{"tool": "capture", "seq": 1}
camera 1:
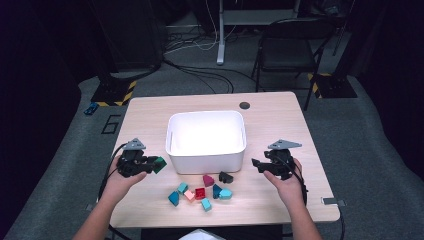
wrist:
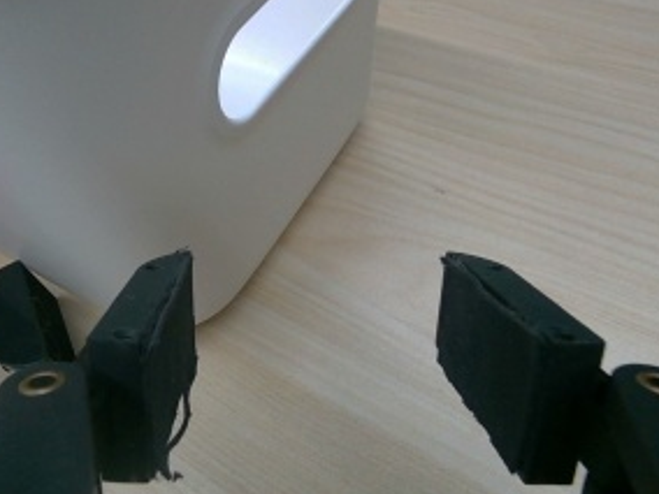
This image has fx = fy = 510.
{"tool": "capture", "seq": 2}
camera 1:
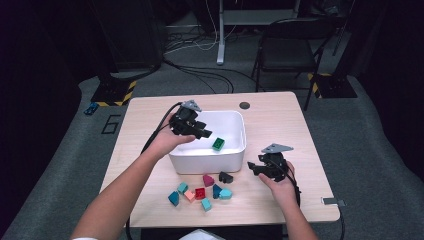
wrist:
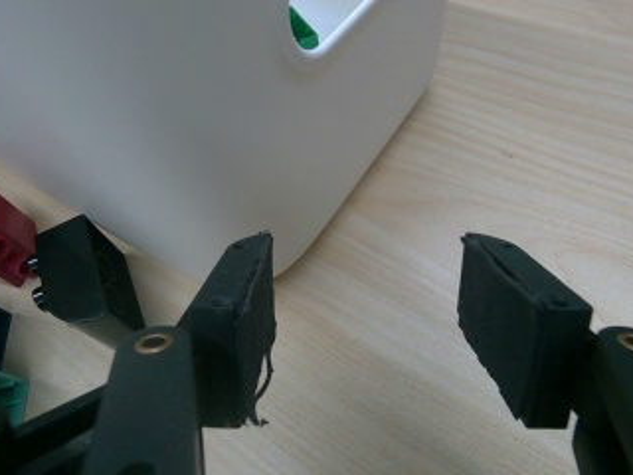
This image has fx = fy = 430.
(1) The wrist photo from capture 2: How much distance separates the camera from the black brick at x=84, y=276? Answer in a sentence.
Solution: I'd estimate 15.0cm.
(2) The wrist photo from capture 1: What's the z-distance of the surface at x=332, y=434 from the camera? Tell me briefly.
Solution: 17.7cm or so.
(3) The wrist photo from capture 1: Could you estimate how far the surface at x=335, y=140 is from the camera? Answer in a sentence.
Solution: That's 22.5cm.
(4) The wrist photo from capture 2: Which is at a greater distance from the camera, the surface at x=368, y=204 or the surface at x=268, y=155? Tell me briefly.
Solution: Farther: the surface at x=368, y=204
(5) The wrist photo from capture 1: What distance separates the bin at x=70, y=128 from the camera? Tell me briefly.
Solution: 9.8cm, roughly.
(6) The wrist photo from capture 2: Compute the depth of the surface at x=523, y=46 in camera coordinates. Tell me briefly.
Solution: 23.2cm.
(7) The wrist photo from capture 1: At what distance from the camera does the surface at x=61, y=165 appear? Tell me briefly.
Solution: Maybe 10.5cm.
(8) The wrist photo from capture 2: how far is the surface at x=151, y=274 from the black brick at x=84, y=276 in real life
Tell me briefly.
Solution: Around 3.6cm.
